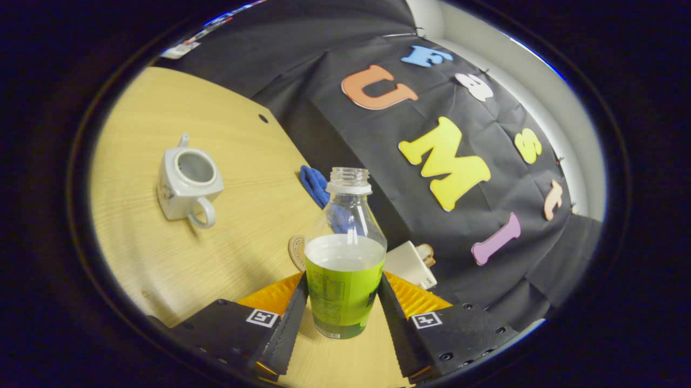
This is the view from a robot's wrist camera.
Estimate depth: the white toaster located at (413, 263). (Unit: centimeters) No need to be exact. About 45 centimeters
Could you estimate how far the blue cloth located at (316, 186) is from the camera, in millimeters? About 490 millimeters
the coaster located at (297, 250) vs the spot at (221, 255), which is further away The coaster located at (297, 250)
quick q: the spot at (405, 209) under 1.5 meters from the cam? Yep
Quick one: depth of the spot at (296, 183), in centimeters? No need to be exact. About 48 centimeters
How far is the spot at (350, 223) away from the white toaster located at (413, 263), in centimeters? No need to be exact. About 43 centimeters
